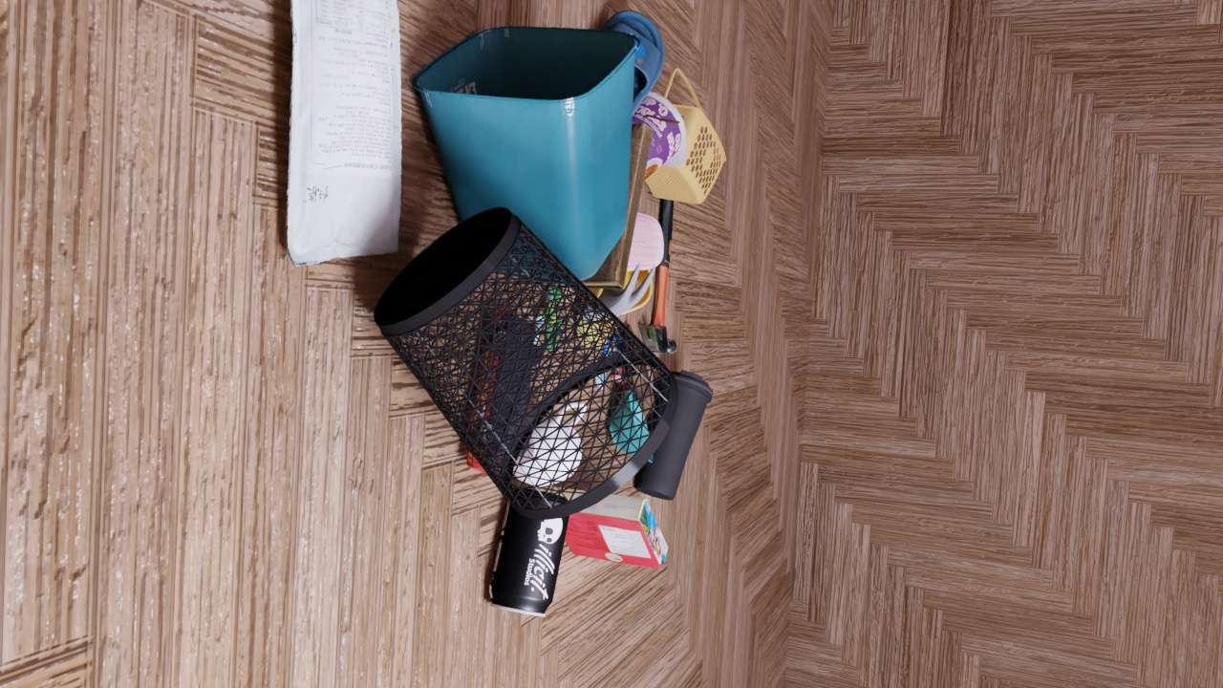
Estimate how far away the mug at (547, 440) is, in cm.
108.8
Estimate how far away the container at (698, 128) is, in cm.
143.7
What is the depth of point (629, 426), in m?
1.377
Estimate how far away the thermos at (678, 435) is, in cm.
156.3
